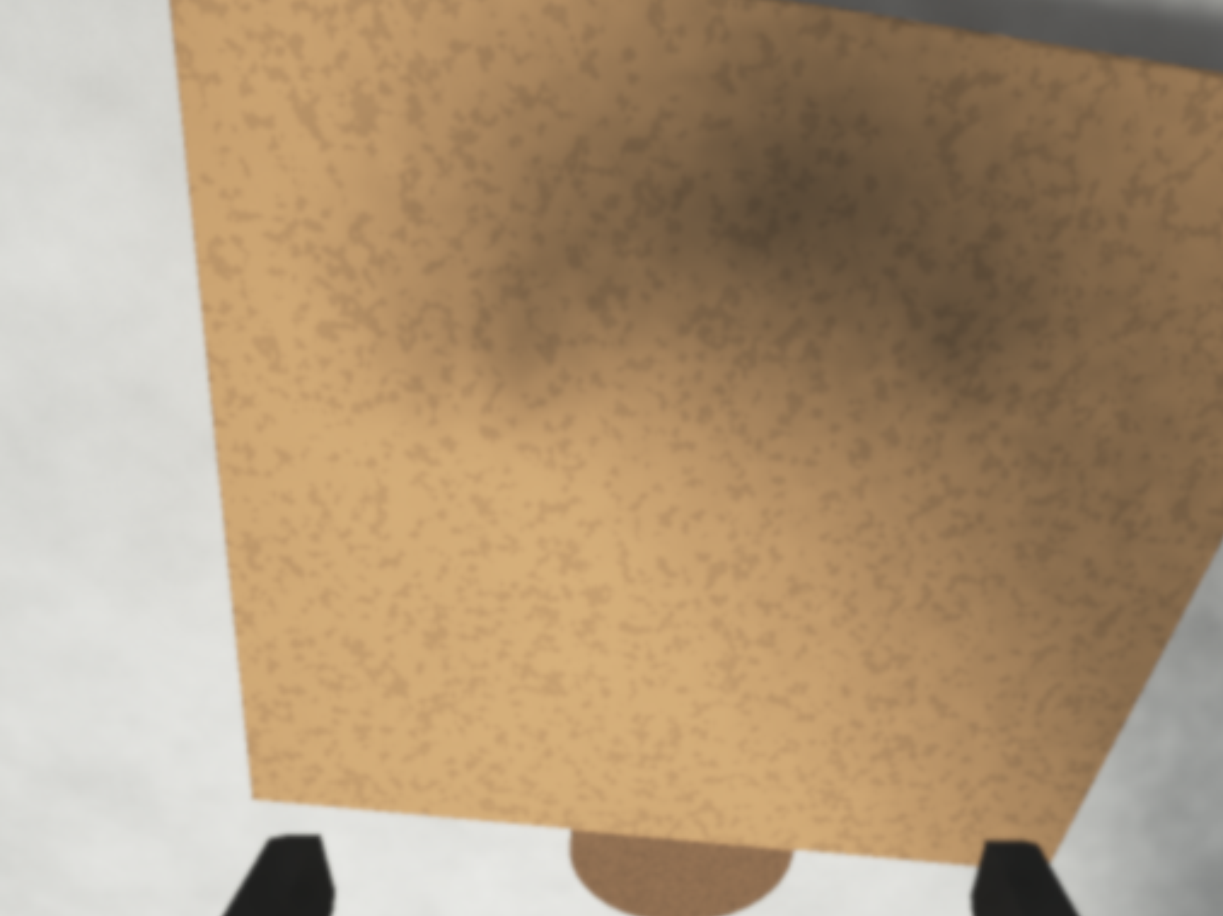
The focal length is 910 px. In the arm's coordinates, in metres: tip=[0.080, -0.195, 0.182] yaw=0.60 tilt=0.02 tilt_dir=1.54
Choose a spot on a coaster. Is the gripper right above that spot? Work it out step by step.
Coaster: at (675, 876)
Where the gripper would land: (652, 474)
Gap right in the image ≈ 0.012 m
Gap up in the image ≈ -0.234 m
Image right, in the arm's axes = (cos(yaw), sin(yaw)) = (cos(0.60), sin(0.60)) = (0.825, 0.565)
Image up, in the arm's axes = (-sin(yaw), cos(yaw)) = (-0.565, 0.825)
Move = gap right × image right + gap up × image up = 0.012 × (0.825, 0.565) + (-0.234) × (-0.565, 0.825) = (0.142, -0.186) m
Target = tip + move = (0.080, -0.195) + (0.142, -0.186) = (0.222, -0.381) m
Length of the move = √(0.142² + (-0.186)²) = 0.234 m
Lined up (within 0.02 m)? 0.234 ≥ 0.02, so no
